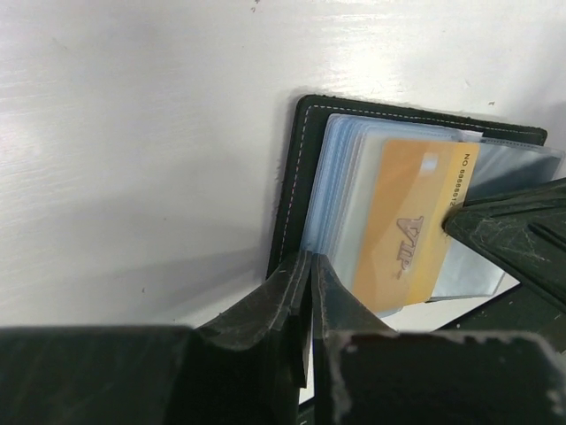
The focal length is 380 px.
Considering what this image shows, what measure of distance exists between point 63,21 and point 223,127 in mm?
49

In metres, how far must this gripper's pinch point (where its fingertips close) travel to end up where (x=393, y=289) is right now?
0.051

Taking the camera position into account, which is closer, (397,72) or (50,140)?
(50,140)

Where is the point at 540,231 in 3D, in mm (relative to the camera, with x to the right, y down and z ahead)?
(112, 8, 154)

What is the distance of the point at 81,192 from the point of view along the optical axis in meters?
0.120

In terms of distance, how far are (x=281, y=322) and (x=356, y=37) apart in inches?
4.13

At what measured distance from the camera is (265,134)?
5.35 inches

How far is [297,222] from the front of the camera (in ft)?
0.482

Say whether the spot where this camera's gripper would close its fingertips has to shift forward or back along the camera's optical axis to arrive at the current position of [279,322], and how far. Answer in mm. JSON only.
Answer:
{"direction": "back", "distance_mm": 70}

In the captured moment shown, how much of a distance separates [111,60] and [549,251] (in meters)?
0.178

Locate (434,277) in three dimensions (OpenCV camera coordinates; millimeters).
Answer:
(77, 33, 186)

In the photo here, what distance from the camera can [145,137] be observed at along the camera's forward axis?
120mm

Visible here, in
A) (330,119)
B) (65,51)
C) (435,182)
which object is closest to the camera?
(65,51)

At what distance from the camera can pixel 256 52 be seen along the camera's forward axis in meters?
0.123

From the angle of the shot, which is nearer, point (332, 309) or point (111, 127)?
point (332, 309)

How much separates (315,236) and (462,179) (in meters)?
0.074

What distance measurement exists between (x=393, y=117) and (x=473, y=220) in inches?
2.36

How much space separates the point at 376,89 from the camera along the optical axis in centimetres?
14.7

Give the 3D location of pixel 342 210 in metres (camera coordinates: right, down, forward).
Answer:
(0.023, -0.001, 0.147)

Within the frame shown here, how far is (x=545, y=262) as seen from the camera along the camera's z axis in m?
0.156

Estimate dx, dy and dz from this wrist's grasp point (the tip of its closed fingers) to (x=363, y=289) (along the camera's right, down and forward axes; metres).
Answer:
(0.025, 0.016, 0.018)

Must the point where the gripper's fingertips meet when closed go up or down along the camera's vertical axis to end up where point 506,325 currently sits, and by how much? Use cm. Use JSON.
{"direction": "down", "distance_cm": 6.9}

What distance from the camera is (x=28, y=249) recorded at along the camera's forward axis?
0.120 m

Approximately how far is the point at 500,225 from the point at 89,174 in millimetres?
159

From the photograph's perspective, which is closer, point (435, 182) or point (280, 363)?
point (280, 363)

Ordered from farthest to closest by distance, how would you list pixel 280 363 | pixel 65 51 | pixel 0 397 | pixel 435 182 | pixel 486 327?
1. pixel 486 327
2. pixel 435 182
3. pixel 65 51
4. pixel 280 363
5. pixel 0 397

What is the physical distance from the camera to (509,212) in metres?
0.158
